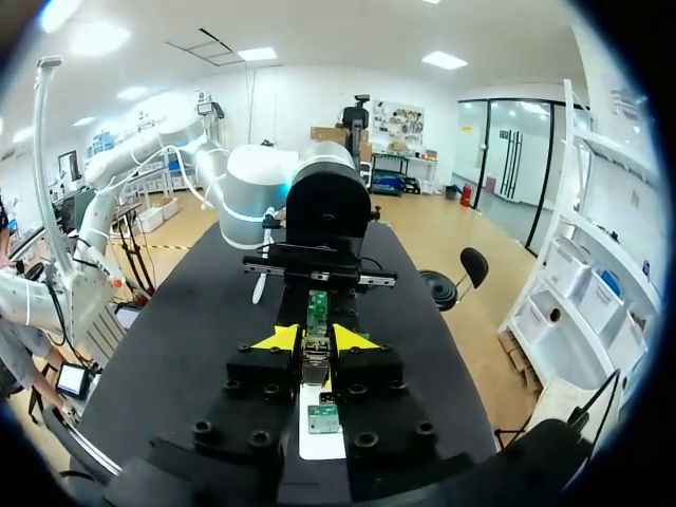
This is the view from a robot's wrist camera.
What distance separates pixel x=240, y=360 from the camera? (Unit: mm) approximately 73 mm
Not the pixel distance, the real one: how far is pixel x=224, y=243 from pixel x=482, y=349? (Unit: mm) approximately 1599 mm
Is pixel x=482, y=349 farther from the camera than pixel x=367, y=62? nope
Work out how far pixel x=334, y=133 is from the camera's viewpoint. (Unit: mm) approximately 3541 mm
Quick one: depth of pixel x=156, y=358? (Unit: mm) approximately 288 mm
